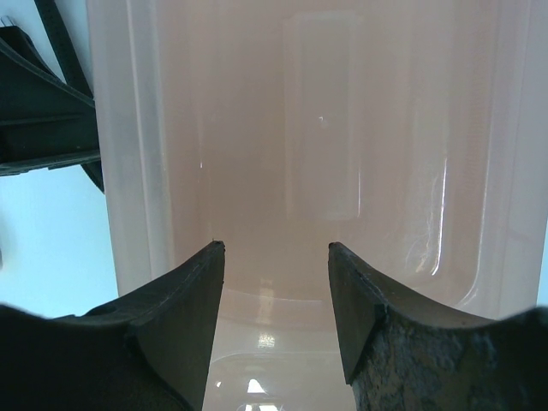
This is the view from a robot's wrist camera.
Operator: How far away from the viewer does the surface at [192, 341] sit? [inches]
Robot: Approximately 3.9 in
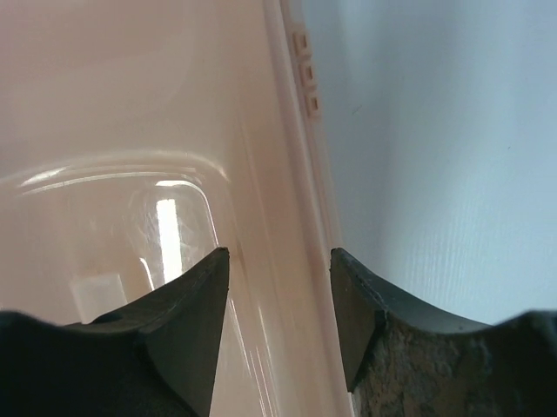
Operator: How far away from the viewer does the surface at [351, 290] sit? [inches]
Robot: Approximately 4.1 in
